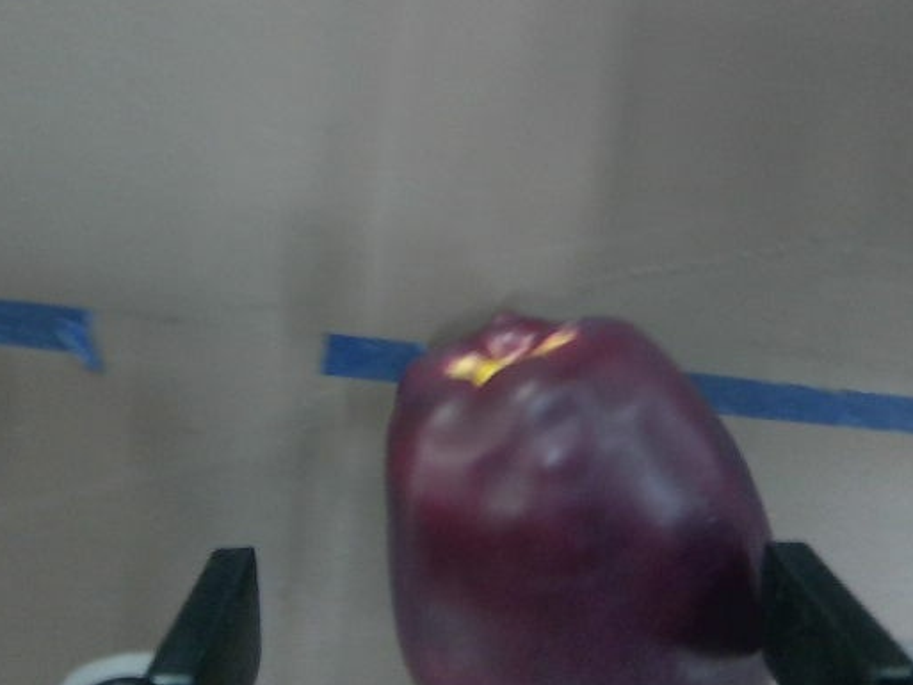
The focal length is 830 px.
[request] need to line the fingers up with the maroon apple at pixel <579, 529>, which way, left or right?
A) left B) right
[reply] B)
